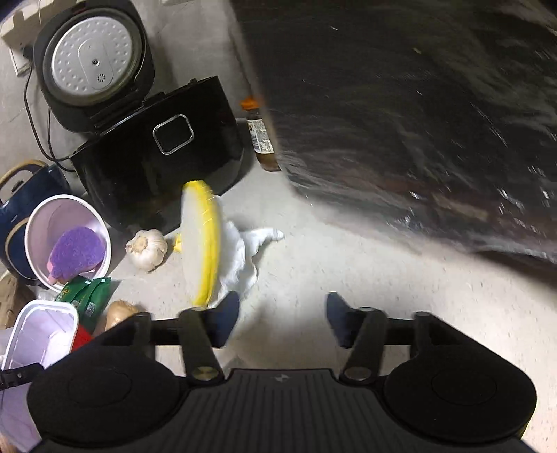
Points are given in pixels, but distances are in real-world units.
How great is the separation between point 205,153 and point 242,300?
20.4cm

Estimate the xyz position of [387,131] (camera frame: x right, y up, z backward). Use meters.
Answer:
(0.070, 0.069, -0.151)

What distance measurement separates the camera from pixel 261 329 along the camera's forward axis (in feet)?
0.636

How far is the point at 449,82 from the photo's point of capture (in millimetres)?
97

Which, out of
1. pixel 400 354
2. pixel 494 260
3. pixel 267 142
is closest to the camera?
pixel 400 354

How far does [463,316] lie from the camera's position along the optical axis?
0.483 feet

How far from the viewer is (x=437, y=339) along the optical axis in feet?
0.235

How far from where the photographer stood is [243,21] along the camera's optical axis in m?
0.162

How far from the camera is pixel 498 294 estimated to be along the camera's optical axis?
14.6 centimetres

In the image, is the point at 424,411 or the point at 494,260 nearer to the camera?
the point at 424,411

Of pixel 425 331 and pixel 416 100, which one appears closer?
pixel 425 331

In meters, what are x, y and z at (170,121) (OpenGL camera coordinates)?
(-0.133, 0.137, -0.267)

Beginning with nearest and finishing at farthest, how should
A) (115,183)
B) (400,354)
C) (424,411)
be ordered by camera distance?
(424,411) → (400,354) → (115,183)

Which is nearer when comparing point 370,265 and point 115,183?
point 370,265

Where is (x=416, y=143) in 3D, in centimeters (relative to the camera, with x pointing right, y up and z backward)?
(8.6, 5.8, -14.0)

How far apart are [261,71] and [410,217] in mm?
176

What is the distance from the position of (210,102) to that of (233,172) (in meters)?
0.111

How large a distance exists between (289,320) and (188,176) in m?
0.226

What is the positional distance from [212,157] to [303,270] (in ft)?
0.668

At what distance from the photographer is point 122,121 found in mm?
240

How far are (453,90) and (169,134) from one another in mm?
290

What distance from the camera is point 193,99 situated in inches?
10.98

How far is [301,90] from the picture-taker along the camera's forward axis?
0.179 meters
